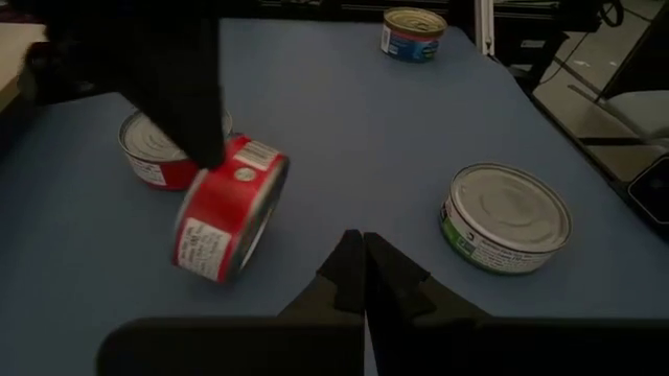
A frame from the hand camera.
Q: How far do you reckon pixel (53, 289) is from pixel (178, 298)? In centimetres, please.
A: 7.4 centimetres
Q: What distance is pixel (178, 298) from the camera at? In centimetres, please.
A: 20.4 centimetres
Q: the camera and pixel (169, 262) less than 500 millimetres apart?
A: yes
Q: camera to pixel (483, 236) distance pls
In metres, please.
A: 0.219 metres
